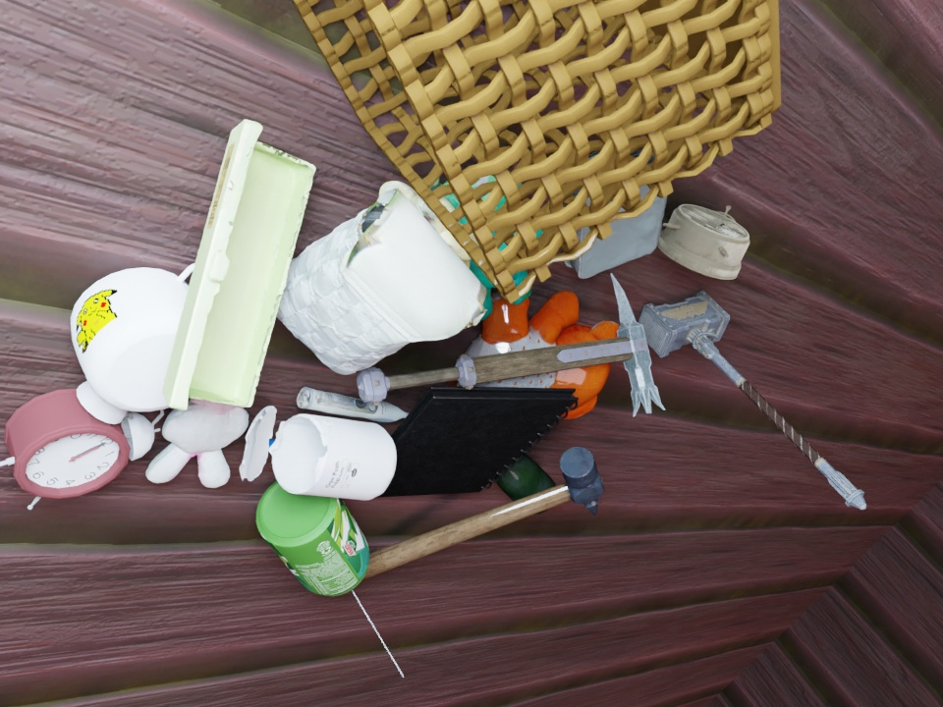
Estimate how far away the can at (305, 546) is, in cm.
94.0
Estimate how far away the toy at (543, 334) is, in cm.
94.2
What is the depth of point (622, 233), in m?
0.838
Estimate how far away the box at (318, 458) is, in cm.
83.7
